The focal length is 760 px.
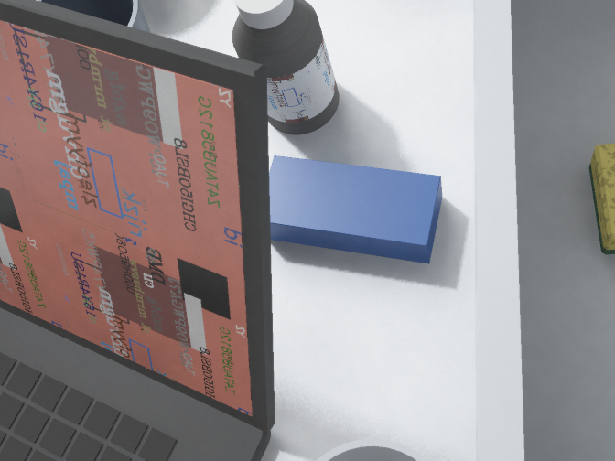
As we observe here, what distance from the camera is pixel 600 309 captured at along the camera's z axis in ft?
1.323

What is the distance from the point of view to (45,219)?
0.378m

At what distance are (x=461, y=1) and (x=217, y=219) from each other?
28.0 centimetres

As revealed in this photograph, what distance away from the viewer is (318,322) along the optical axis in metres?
0.434

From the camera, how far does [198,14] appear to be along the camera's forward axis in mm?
546

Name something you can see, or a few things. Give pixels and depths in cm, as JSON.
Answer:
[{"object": "block", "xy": [354, 208], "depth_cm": 42.9}, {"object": "bottle", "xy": [288, 61], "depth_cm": 42.1}]

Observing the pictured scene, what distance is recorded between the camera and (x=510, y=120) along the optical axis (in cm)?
27.1

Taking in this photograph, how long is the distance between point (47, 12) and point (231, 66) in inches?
3.25

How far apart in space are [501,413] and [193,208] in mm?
151

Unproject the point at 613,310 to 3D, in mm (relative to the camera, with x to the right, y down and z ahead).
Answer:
(162, 43, 402)

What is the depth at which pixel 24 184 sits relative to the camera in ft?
1.206

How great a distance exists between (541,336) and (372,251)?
10.3cm

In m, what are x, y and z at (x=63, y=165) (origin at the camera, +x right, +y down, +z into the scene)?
(-0.110, -0.029, 0.342)

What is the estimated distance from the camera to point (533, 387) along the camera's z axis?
0.394 meters

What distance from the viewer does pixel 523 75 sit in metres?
0.470
